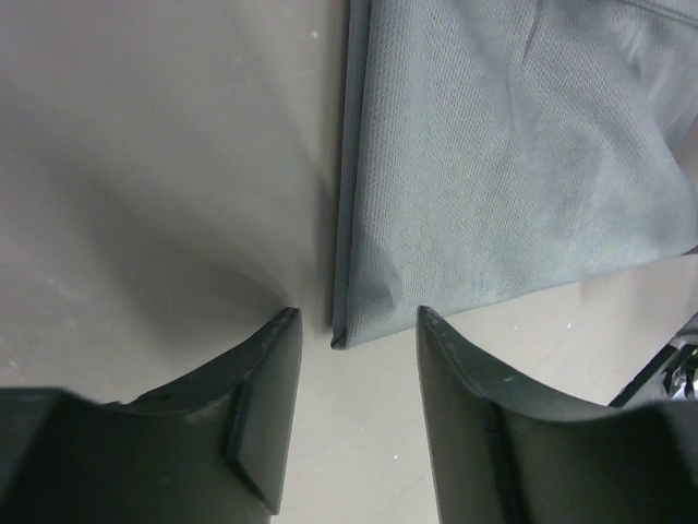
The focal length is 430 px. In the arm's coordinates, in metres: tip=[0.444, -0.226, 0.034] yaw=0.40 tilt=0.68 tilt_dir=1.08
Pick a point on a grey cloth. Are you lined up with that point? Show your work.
Grey cloth: pixel (513, 128)
Where the gripper would land if it went straight down: (344, 306)
Offset right in the picture ~ 0.079 m
Offset up in the picture ~ 0.056 m
Picture right, in the arm's axes = (cos(yaw), sin(yaw)) = (cos(0.40), sin(0.40)) = (0.921, 0.389)
Picture up, in the arm's axes = (-sin(yaw), cos(yaw)) = (-0.389, 0.921)
Move = offset right * picture right + offset up * picture up = 0.079 * (0.921, 0.389) + 0.056 * (-0.389, 0.921) = (0.051, 0.082) m
Target = tip + move = (0.444, -0.226) + (0.051, 0.082) = (0.495, -0.144) m
Distance to move = sqrt(0.051**2 + 0.082**2) = 0.097 m
Lined up (within 0.02 m)? 0.097 >= 0.02, so no
